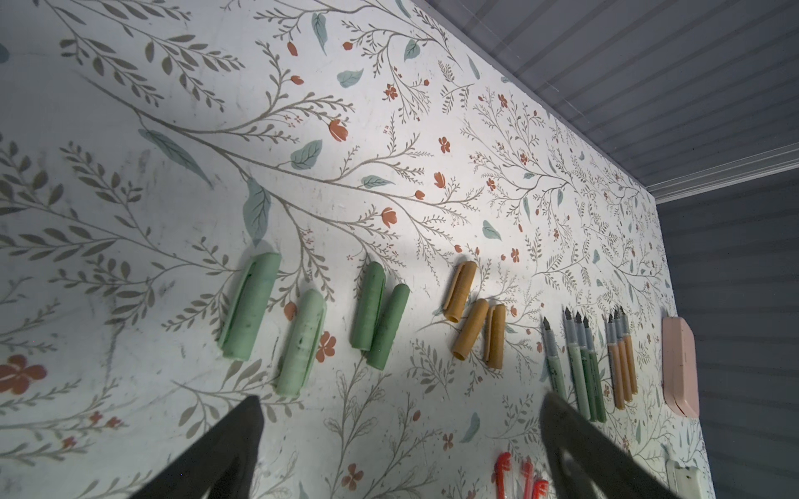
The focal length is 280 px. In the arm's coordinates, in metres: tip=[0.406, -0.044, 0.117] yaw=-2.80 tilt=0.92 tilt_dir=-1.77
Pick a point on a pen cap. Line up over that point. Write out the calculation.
Pen cap: pixel (251, 298)
Spot straight below the gripper: (311, 376)
Offset right in the image ≈ -0.040 m
Offset up in the image ≈ 0.040 m
Image right, in the arm's axes = (cos(yaw), sin(yaw)) = (cos(-2.80), sin(-2.80)) = (-0.942, -0.335)
Image up, in the arm's axes = (-sin(yaw), cos(yaw)) = (0.335, -0.942)
Move = offset right * image right + offset up * image up = -0.040 * (-0.942, -0.335) + 0.040 * (0.335, -0.942) = (0.051, -0.024) m
Goal = tip + move = (0.406, -0.044) + (0.051, -0.024) = (0.457, -0.068) m
Length of the move = sqrt(0.051^2 + (-0.024)^2) = 0.056 m
Lined up before moving (within 0.02 m)? 0.056 >= 0.02, so no
